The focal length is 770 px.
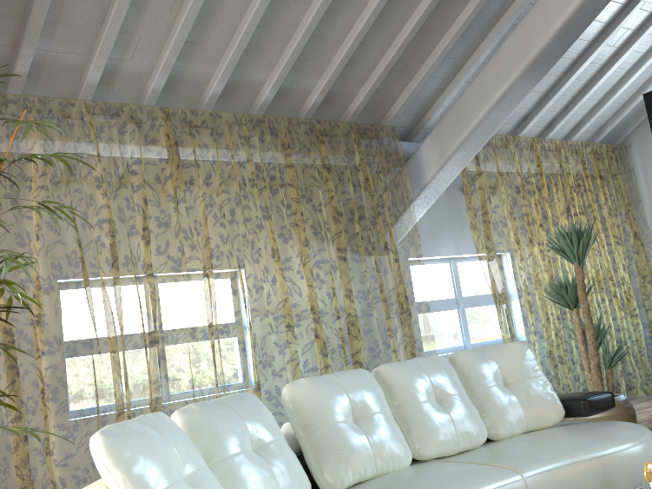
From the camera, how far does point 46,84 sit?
4.57 m

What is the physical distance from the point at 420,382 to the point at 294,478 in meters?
0.83

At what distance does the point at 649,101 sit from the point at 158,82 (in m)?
4.10

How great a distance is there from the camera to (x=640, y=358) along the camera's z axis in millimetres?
18726

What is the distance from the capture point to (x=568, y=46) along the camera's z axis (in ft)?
18.0

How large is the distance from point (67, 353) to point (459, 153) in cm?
562

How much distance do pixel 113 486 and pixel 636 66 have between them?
265 inches

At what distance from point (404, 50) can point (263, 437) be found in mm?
3754

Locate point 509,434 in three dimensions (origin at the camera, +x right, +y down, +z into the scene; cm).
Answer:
(81, 84, 346)

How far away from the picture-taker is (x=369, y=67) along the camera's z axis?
224 inches

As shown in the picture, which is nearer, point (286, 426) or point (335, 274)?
point (286, 426)

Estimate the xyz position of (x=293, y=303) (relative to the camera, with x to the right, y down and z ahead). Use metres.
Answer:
(-0.43, 0.79, 10.43)

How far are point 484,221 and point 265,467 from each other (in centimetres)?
1493

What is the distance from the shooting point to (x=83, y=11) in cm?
425

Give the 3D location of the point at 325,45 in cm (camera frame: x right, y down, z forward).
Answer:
(-1, -138, 529)

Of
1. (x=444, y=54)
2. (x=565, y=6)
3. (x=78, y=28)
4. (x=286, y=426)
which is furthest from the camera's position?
(x=444, y=54)

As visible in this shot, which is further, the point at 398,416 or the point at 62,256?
the point at 62,256

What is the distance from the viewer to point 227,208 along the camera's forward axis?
10.6m

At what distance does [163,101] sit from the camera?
5.10 metres

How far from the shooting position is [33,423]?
938cm

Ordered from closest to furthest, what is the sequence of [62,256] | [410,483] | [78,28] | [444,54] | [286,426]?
[410,483] → [286,426] → [78,28] → [444,54] → [62,256]

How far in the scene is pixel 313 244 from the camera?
1073 centimetres

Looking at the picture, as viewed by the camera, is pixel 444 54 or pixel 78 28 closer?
pixel 78 28
